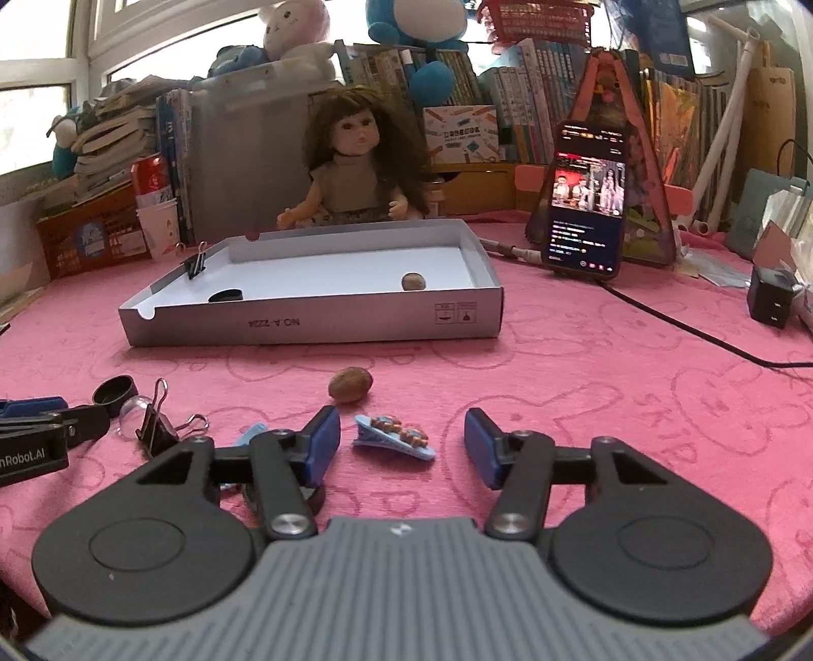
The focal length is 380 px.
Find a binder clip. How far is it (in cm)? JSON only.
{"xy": [193, 265], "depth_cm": 36.1}
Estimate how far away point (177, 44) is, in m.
0.605
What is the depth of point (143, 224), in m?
0.505
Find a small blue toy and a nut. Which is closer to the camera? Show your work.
Small blue toy: pixel (430, 24), depth ≈ 50.5 cm
Nut: pixel (348, 384), depth ≈ 19.1 cm
Comparison: 19.1 < 50.5
Closer to the camera: nut
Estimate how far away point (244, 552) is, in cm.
4.7
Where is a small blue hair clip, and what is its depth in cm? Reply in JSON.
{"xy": [382, 430], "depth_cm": 15.7}
